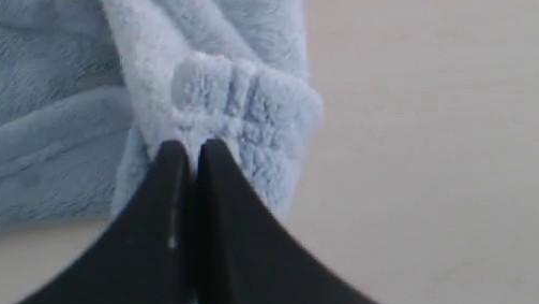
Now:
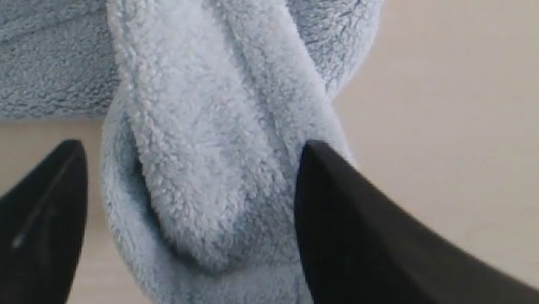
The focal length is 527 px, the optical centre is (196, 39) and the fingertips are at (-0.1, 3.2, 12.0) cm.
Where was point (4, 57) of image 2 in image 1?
[48, 170]
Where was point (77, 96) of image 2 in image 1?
[103, 193]
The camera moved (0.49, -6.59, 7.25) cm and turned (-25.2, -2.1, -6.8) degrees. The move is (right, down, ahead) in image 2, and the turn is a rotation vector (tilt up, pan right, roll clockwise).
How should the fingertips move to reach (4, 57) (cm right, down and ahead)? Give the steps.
In image 1: (48, 170)
Lens distortion: small
With the camera's turn undone = (48, 170) rotated by (25.2, 2.1, 6.8) degrees = (69, -83)
Shift in y = -83 - 57 = -140 px
Pixels from centre = -83 - 39 = -122 px
Depth = (focal length * move down - pixels from centre * move ahead) / shift = (527 * (-6.59) - (-122) * 7.25) / (-140) = (-3472.93 - (-884.5)) / (-140) = -2588.43 / (-140) = 18.5 cm
Right of the camera = (x - centre x) * depth / focal length = (4 - 196) * 18.5 / 527 = -6.7 cm
Down from the camera = (y - centre y) * depth / focal length = (57 - 39) * 18.5 / 527 = 0.6 cm
From the fingertips = (right, down, depth) - fingertips = (-6.7, 0.6, 18.5) - (-0.1, 3.2, 12.0) = (-6.6, -2.6, 6.5) cm
Between the fingers? no
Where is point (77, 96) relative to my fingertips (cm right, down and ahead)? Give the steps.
In image 1: (103, 193)
Lens distortion: small
With the camera's turn undone = (103, 193) rotated by (25.2, 2.1, 6.8) degrees = (122, -54)
Shift in y = -54 - 96 = -150 px
Pixels from centre = -54 - 39 = -93 px
Depth = (focal length * move down - pixels from centre * move ahead) / shift = (527 * (-6.59) - (-93) * 7.25) / (-150) = (-3472.93 - (-674.25)) / (-150) = -2798.68 / (-150) = 18.7 cm
Right of the camera = (x - centre x) * depth / focal length = (77 - 196) * 18.7 / 527 = -4.2 cm
Down from the camera = (y - centre y) * depth / focal length = (96 - 39) * 18.7 / 527 = 2.0 cm
From the fingertips = (right, down, depth) - fingertips = (-4.2, 2.0, 18.7) - (-0.1, 3.2, 12.0) = (-4.1, -1.2, 6.7) cm
Between the fingers? no
